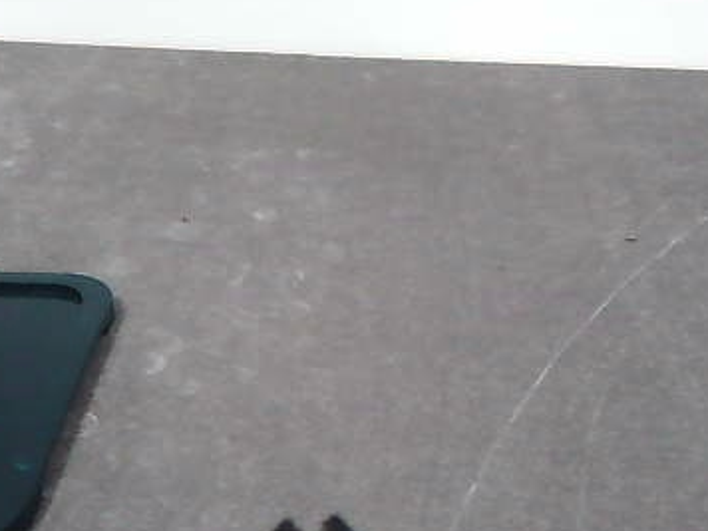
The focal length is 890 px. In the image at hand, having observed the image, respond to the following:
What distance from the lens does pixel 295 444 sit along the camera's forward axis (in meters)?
0.309

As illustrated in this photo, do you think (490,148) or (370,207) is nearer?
(370,207)

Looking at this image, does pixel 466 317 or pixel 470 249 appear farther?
pixel 470 249

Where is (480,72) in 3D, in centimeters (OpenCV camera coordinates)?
(9.3, -14.3, 68.6)

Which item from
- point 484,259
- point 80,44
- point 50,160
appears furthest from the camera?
point 80,44

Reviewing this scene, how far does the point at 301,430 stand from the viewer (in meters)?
0.316

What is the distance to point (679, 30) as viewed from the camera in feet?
2.252

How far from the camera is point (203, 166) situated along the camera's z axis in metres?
0.515

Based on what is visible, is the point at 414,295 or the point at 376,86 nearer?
the point at 414,295

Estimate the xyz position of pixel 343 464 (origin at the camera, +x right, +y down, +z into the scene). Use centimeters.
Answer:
(-0.4, 6.8, 30.2)

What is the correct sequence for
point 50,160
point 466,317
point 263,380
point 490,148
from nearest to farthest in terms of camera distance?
point 263,380, point 466,317, point 50,160, point 490,148

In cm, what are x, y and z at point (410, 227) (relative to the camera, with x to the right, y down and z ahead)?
(2.9, -1.9, 46.0)

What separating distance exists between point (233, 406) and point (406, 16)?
433 millimetres

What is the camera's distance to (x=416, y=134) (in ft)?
1.886

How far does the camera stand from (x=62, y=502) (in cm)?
27.9

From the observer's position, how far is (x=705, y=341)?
38.3cm

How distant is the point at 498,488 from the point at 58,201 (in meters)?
0.284

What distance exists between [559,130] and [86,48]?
36.0 centimetres

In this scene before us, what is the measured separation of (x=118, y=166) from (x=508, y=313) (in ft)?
0.803

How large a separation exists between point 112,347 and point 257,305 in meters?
0.066

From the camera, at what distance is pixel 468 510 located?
28.7 centimetres

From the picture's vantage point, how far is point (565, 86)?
0.668 meters

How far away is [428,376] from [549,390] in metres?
0.046
